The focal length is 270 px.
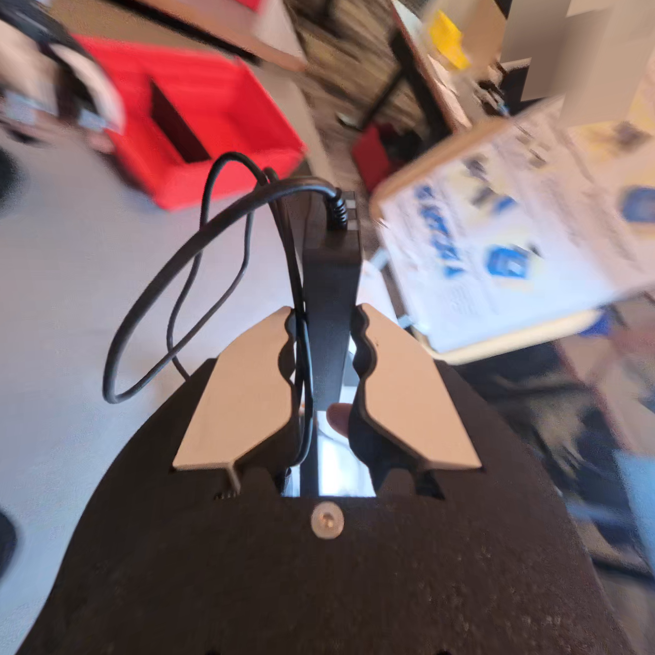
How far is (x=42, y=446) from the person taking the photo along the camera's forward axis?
0.294 m

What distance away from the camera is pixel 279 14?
760 millimetres

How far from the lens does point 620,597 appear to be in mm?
2124

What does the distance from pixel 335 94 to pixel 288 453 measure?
3.086 m

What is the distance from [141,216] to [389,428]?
51.5cm

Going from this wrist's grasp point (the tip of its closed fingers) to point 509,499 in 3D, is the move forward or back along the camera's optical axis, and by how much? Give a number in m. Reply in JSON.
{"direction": "back", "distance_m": 0.088}

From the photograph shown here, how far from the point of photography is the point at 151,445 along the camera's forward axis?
0.218ft

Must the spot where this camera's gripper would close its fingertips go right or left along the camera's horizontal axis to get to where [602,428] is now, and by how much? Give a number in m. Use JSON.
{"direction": "right", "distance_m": 1.345}

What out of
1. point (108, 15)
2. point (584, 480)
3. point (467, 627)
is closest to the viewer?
point (467, 627)

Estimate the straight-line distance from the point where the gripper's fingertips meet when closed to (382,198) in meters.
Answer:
0.435

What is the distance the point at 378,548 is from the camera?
0.151 ft

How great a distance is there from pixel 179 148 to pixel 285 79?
0.490 m

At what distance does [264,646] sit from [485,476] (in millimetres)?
50

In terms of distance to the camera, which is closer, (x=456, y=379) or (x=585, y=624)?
(x=585, y=624)

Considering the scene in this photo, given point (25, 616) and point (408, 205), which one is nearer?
point (25, 616)

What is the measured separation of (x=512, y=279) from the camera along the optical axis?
0.394 metres

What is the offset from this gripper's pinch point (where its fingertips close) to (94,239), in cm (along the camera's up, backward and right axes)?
(11.5, -24.1, -32.6)

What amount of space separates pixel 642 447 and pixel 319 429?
1682mm

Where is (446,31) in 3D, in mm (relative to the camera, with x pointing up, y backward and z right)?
(1863, -1732, 747)

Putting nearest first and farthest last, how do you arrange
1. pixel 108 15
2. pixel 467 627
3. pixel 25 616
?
1. pixel 467 627
2. pixel 25 616
3. pixel 108 15

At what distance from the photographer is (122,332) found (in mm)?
125

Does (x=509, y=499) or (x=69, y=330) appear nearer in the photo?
(x=509, y=499)

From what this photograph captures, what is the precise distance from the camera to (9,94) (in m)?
0.220

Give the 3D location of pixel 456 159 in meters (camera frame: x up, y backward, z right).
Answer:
(0.266, -0.435, 0.204)

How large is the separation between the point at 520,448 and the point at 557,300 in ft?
1.328

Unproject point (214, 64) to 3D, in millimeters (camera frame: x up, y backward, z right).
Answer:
(479, -500, -206)

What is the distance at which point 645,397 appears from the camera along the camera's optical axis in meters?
1.515
